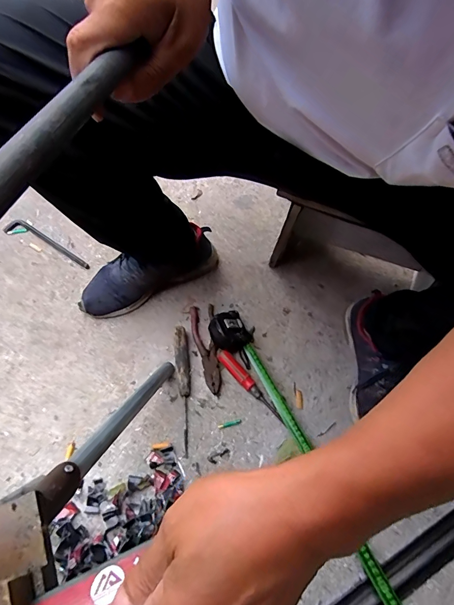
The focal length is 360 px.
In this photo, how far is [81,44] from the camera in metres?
0.237

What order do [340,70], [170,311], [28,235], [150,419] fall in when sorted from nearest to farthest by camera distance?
[340,70] < [150,419] < [170,311] < [28,235]

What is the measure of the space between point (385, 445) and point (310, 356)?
49.2 centimetres

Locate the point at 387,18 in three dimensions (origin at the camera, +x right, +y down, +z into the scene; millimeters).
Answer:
(81, -145, 184)

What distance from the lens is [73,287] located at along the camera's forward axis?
0.745 metres

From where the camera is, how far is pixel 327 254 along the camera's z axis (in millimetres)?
805

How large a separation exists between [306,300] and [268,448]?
29.9 centimetres

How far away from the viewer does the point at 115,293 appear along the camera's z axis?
0.687 metres

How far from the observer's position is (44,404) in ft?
2.088

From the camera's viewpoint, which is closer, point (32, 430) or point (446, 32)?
point (446, 32)

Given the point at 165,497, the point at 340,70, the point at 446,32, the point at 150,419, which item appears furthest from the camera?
the point at 150,419

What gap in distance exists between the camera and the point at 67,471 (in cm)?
35.2

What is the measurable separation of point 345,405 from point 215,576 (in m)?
0.505

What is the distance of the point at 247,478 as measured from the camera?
8.45 inches

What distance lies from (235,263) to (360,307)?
272mm

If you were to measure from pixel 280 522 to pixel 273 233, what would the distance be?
2.277 ft

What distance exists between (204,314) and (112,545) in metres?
0.403

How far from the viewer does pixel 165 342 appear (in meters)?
0.695

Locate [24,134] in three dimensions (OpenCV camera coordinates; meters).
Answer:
(-0.104, -0.087, 0.187)

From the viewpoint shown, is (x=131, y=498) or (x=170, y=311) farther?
(x=170, y=311)

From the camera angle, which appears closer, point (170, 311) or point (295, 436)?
point (295, 436)

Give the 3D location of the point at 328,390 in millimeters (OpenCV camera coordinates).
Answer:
(186, 161, 665)

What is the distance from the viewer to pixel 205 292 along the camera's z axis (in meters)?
0.747
